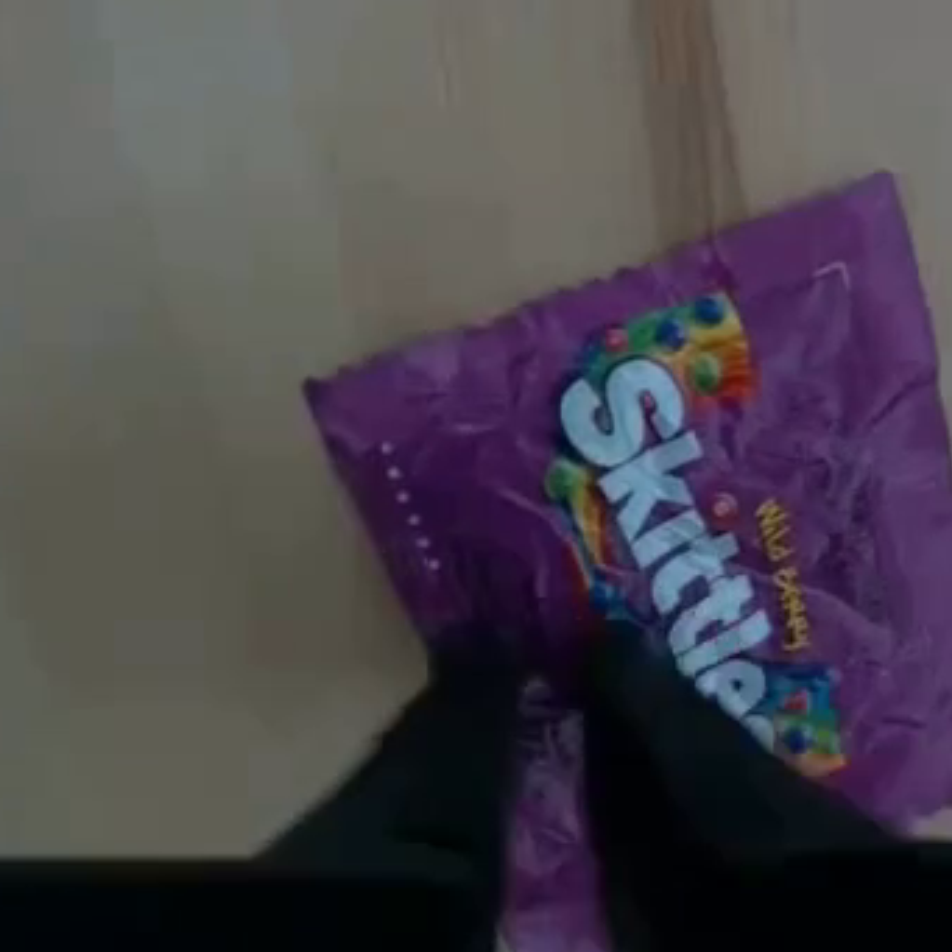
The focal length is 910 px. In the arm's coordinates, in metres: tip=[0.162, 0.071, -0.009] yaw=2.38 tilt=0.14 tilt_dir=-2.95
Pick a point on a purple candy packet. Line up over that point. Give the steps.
Purple candy packet: at (707, 554)
Spot straight below the gripper: (514, 640)
Gap right in the image ~ 0.022 m
Gap up in the image ~ 0.013 m
Image right, in the arm's axes = (cos(yaw), sin(yaw)) = (cos(2.38), sin(2.38)) = (-0.724, 0.690)
Image up, in the arm's axes = (-sin(yaw), cos(yaw)) = (-0.690, -0.724)
Move = gap right * image right + gap up * image up = 0.022 * (-0.724, 0.690) + 0.013 * (-0.690, -0.724) = (-0.025, 0.006) m
Target = tip + move = (0.162, 0.071) + (-0.025, 0.006) = (0.137, 0.077) m
Distance to move = sqrt((-0.025)**2 + 0.006**2) = 0.026 m
Lined up before the move (within 0.02 m)? 0.026 >= 0.02, so no
